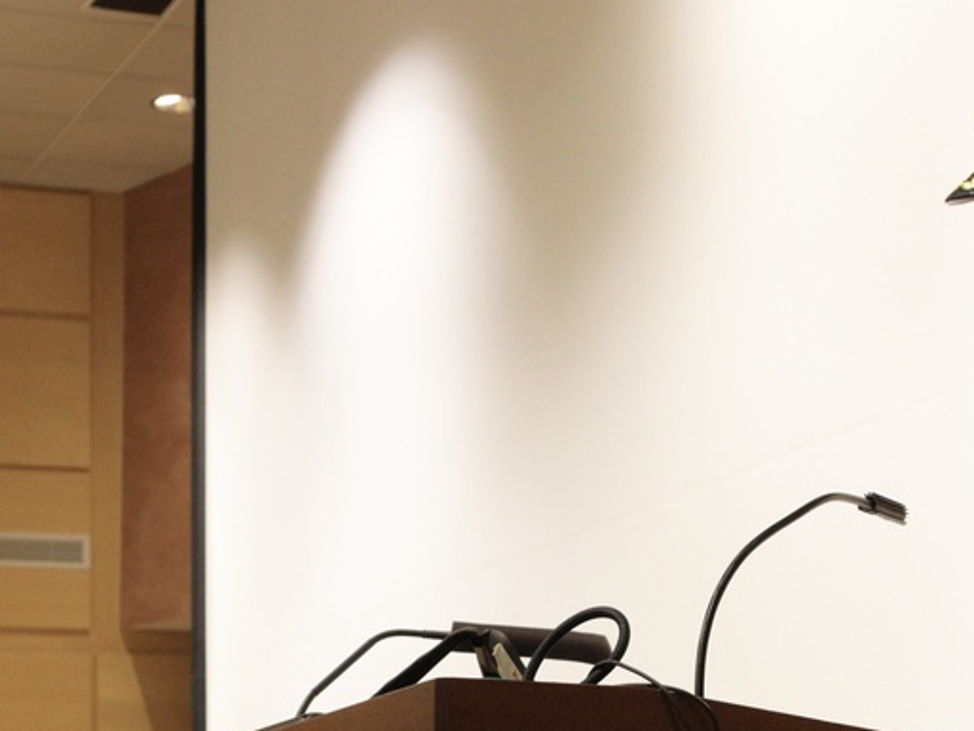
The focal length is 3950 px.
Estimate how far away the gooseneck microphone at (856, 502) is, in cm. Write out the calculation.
Opposite edges: (691, 688), (903, 502)
Real span across the view ≈ 32.6 cm
Span in pixels = √((903 - 691)² + (688 - 502)²) = 282 px
Distance from the camera = focal length · real span / span in pixels = 3950 · 32.6 / 282 = 456.6 cm
